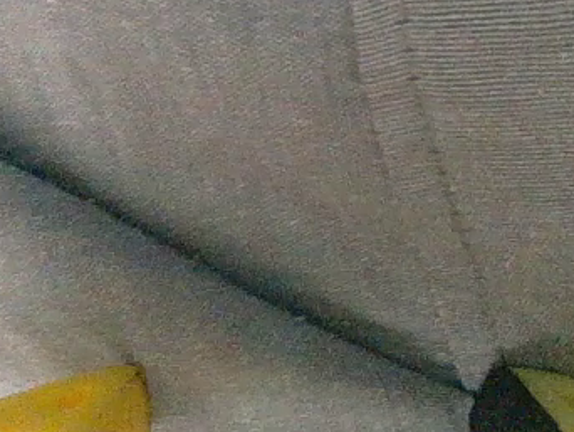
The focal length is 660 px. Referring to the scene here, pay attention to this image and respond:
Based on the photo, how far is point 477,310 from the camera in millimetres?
85

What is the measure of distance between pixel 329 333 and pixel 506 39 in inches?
1.84

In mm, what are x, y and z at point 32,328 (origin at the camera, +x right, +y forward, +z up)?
(-36, 96, -16)

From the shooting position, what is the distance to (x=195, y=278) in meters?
0.094

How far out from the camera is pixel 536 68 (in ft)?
0.226

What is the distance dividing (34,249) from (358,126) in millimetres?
49

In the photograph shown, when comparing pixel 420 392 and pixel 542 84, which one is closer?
pixel 542 84

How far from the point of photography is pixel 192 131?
0.085 m

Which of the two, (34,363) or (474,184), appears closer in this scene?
(474,184)

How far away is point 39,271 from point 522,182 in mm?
65

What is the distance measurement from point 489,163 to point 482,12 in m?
0.018

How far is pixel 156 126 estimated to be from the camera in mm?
86

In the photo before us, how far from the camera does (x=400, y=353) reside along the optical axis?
91 mm

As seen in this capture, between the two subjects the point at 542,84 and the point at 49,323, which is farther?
the point at 49,323

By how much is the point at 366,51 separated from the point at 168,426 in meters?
0.062

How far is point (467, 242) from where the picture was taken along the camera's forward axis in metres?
0.081

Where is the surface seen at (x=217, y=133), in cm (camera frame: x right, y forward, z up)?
(-0.9, 8.4, 1.0)

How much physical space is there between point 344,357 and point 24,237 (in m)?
0.047

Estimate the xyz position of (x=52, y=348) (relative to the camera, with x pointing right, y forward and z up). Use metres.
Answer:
(-0.033, 0.096, -0.019)

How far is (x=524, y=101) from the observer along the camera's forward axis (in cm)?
7.1

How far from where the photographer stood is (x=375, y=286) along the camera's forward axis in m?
0.087
